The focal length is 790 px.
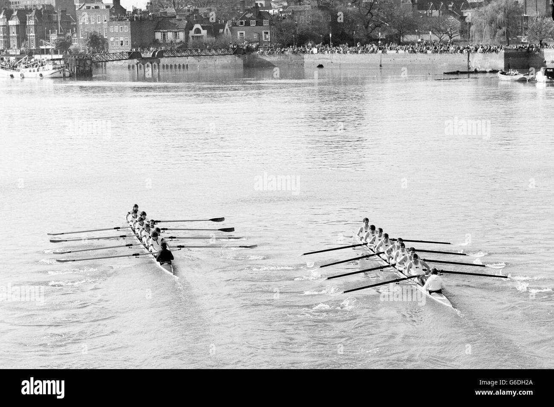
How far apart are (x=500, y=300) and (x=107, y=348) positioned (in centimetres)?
899

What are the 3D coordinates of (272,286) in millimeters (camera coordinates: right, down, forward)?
(-101, 2074, 19766)

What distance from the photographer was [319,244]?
23.4 metres

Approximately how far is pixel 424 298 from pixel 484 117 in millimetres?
35768

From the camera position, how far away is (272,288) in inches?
774

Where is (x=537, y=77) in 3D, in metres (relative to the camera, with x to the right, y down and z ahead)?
(25.05, -12.12, 76.44)

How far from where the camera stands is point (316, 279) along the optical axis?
20312 mm

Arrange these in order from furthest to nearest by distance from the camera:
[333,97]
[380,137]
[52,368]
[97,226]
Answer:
[333,97] → [380,137] → [97,226] → [52,368]

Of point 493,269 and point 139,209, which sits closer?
point 493,269

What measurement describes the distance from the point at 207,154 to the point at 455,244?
1979 centimetres

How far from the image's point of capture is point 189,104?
2689 inches

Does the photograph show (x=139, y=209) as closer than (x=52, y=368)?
No

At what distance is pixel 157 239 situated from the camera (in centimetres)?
2238

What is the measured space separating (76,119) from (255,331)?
1765 inches

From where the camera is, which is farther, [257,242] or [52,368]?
[257,242]

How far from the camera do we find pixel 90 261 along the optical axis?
2217 centimetres

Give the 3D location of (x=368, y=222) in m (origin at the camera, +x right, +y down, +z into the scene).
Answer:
(2.63, 0.53, 22.88)

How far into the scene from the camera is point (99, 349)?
54.1ft

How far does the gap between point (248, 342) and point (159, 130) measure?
35721 mm

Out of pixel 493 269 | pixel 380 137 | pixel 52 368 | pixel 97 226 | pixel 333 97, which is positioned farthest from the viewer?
pixel 333 97

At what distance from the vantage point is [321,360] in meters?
15.9

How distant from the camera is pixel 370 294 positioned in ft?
63.2

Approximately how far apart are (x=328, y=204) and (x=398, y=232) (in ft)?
14.1
